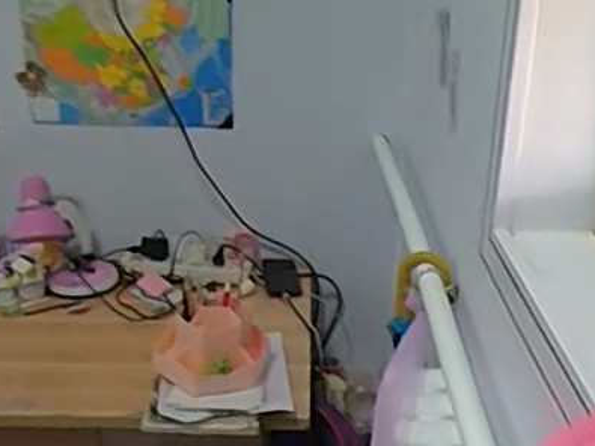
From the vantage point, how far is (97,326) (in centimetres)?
165.7

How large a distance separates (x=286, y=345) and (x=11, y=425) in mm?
491

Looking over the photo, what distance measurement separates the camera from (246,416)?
4.398 feet

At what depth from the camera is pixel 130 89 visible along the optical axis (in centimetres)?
183.0

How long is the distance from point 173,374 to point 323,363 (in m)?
0.55

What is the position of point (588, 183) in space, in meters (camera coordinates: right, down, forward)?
(0.328, -0.045, 0.939)

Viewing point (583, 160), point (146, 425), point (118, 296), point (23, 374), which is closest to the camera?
point (583, 160)

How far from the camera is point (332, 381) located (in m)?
1.88

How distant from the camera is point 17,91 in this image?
1.79 meters

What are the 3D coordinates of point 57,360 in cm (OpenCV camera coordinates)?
(-42.9, 24.7, 152.9)

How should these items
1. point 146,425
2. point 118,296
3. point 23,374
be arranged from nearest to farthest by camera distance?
point 146,425 < point 23,374 < point 118,296

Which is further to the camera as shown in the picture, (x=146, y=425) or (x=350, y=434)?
(x=350, y=434)

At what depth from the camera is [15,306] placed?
5.528 feet

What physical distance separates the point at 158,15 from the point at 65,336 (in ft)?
2.13

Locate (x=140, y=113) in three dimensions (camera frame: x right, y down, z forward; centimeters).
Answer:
(-32.7, -22.8, 177.6)

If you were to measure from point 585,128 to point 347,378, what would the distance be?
3.665ft

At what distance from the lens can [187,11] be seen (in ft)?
5.57

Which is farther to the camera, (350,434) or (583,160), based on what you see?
(350,434)

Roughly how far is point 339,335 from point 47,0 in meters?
0.95

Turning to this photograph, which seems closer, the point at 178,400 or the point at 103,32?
the point at 178,400

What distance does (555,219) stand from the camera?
95.4cm

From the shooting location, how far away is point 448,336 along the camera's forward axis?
114.4 cm

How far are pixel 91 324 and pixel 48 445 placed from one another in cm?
30.4
